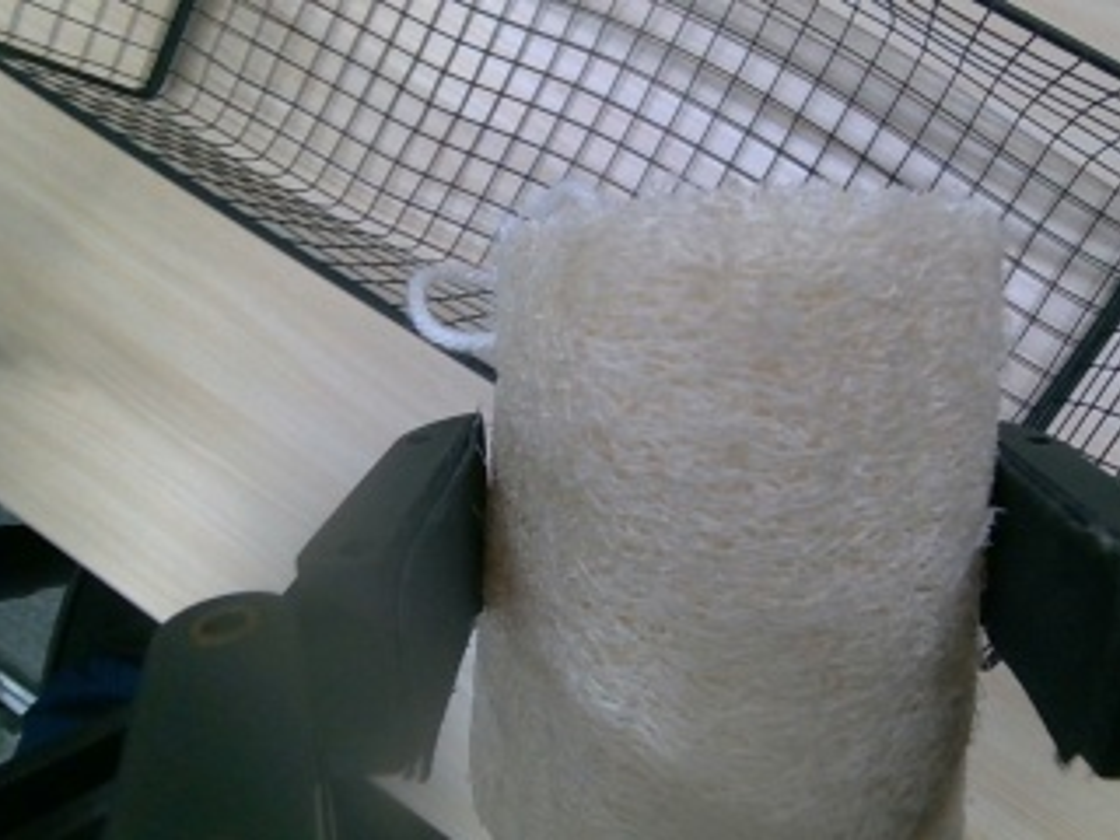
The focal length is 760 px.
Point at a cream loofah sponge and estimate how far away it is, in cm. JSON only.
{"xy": [733, 526], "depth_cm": 7.0}
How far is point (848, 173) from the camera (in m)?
0.26
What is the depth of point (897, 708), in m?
0.08
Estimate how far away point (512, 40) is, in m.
0.28
